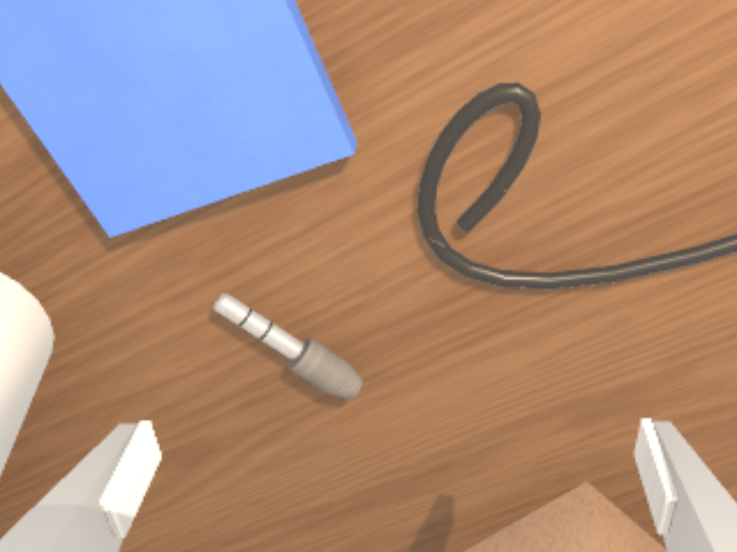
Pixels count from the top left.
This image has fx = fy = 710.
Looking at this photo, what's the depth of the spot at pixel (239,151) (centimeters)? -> The camera is 19.5 cm from the spot at pixel (239,151).
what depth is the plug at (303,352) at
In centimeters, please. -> That's 22.8 cm.
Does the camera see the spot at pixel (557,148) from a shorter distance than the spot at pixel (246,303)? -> yes
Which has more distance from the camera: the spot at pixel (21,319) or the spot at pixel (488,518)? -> Farther: the spot at pixel (488,518)
